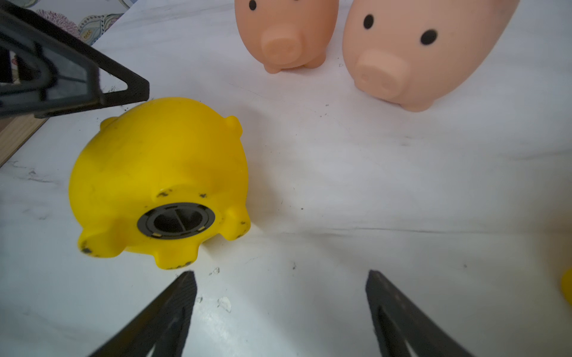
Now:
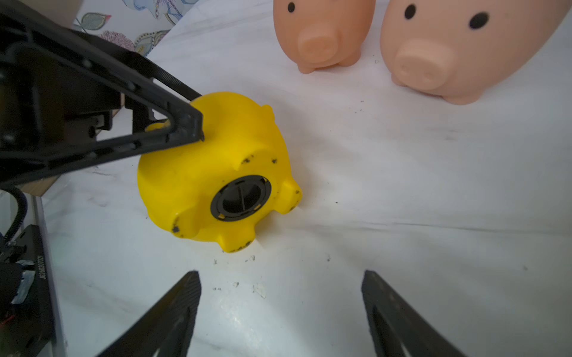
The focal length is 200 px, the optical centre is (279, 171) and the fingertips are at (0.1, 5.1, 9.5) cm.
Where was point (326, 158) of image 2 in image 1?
[289, 165]
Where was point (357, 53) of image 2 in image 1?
[322, 56]
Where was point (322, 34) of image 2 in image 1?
[285, 37]
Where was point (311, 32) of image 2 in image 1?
[274, 33]
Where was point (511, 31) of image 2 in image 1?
[456, 49]
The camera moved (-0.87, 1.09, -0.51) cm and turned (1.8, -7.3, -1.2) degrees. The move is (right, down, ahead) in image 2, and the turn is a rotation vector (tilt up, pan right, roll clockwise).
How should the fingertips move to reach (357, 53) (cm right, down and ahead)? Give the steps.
Match in image 1: (322, 56)
Lens distortion: small
Corrected for the turn = (322, 56) rotated by (-1.8, 7.3, 1.2) degrees = (351, 61)
Shift in y = 61 - 53 = 8 px, too small to triangulate
Depth by eye ≈ 22.1 cm
Right of the camera ≈ 8.7 cm
Down from the camera ≈ -12.1 cm
Offset = (right, down, depth) - fingertips = (8.7, -12.1, 22.1) - (0.1, 5.1, 9.5) = (8.6, -17.2, 12.6) cm
Between the fingers? no
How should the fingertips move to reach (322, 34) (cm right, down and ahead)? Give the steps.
Match in image 1: (285, 37)
Lens distortion: small, but non-square pixels can throw off triangulation
Depth by eye ≈ 17.2 cm
Right of the camera ≈ 3.7 cm
Down from the camera ≈ -10.9 cm
Offset = (right, down, depth) - fingertips = (3.7, -10.9, 17.2) - (0.1, 5.1, 9.5) = (3.6, -16.0, 7.7) cm
Between the fingers? no
